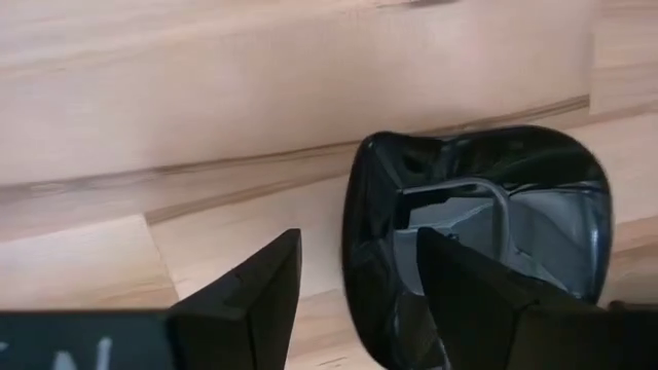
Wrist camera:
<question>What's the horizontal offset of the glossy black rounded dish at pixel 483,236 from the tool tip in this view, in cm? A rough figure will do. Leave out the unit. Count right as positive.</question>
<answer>3</answer>
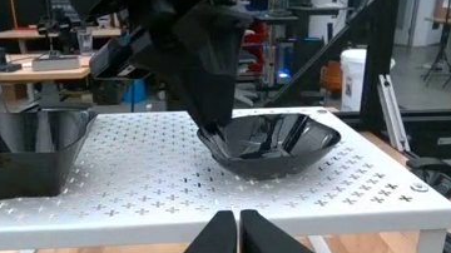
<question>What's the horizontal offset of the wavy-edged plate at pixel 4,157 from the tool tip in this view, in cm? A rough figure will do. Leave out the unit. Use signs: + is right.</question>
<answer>-11</answer>
